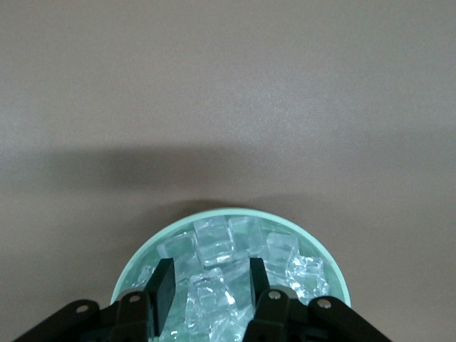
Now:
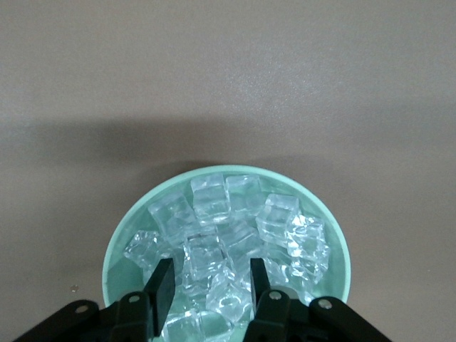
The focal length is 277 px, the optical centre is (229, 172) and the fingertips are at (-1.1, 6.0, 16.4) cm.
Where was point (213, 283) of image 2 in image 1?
[215, 323]
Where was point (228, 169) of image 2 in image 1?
[231, 212]
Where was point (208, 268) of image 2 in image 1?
[211, 308]
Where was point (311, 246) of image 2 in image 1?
[311, 284]
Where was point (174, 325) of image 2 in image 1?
out of view
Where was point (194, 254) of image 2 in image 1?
[197, 294]
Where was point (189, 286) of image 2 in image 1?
[191, 325]
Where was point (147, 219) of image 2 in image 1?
[153, 258]
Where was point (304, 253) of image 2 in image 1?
[306, 293]
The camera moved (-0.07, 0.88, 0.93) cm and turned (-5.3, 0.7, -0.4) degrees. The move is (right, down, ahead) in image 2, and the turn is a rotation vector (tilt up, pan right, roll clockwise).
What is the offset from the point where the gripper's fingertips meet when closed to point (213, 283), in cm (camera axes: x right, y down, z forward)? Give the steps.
Match in image 1: (215, 323)
Lens distortion: small
With the camera's turn undone = (215, 323) rotated by (5.3, -0.7, 0.4) degrees = (211, 291)
Shift in y = 291 - 283 = 8 px, too small to triangulate
Depth ≈ 17.2 cm
Right of the camera = (x - centre x) · depth / focal length = (213 - 229) · 17.2 / 277 = -1.0 cm
Down from the camera = (y - centre y) · depth / focal length = (283 - 172) · 17.2 / 277 = 6.9 cm
Offset = (right, down, depth) - fingertips = (-1.0, 6.9, 17.2) - (-1.1, 6.0, 16.4) = (0.1, 0.9, 0.8) cm
Between the fingers? maybe
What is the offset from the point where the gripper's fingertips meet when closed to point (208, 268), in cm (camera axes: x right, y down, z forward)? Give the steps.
Match in image 1: (211, 308)
Lens distortion: small
With the camera's turn undone = (211, 308) rotated by (5.3, -0.7, 0.4) degrees = (208, 277)
Shift in y = 277 - 268 = 9 px, too small to triangulate
Depth ≈ 17.0 cm
Right of the camera = (x - centre x) · depth / focal length = (208 - 229) · 17.0 / 277 = -1.3 cm
Down from the camera = (y - centre y) · depth / focal length = (268 - 172) · 17.0 / 277 = 5.9 cm
Offset = (right, down, depth) - fingertips = (-1.3, 5.9, 17.0) - (-1.1, 6.0, 16.4) = (-0.2, -0.1, 0.6) cm
Between the fingers? maybe
